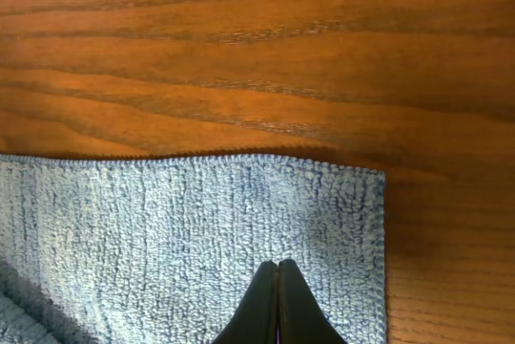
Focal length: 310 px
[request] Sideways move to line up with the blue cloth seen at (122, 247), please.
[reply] Left: 6.8 cm.
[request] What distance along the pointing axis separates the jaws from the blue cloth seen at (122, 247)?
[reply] 4.0 cm.
